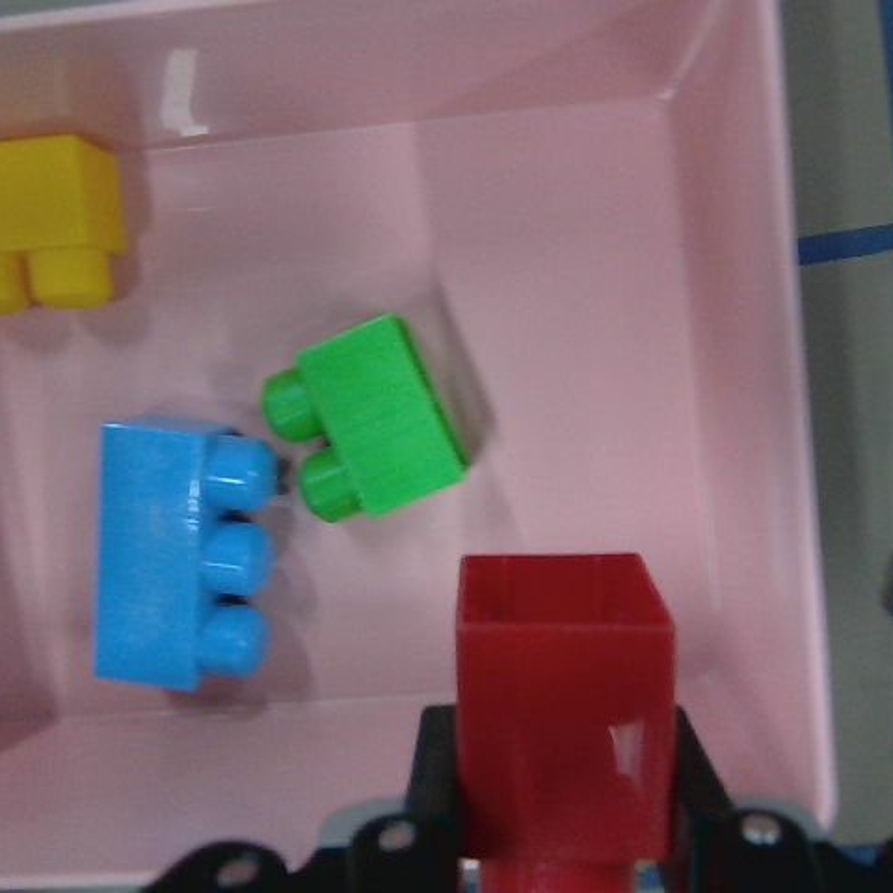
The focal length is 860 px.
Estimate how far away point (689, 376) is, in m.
0.325
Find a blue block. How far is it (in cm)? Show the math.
Location: (177, 475)
Endpoints: (178, 689), (191, 421)
Size in the image = √((191 - 178)² + (689 - 421)²) = 268 px
Real size ≈ 9.8 cm
Depth = focal length · real size / size in the image = 860 · 9.8 / 268 = 31.4 cm
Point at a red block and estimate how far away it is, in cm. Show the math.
Location: (566, 637)
Endpoints: (458, 723), (672, 723)
Size in the image = 672 - 458 = 214 px
Real size ≈ 3.1 cm
Depth = focal length · real size / size in the image = 860 · 3.1 / 214 = 12.5 cm
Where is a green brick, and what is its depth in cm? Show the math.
Location: (359, 391)
Endpoints: (323, 343), (397, 507)
Size in the image = √((397 - 323)² + (507 - 343)²) = 180 px
Real size ≈ 6.3 cm
Depth = focal length · real size / size in the image = 860 · 6.3 / 180 = 30.1 cm
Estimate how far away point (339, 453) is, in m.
0.300
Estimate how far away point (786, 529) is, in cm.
24.3
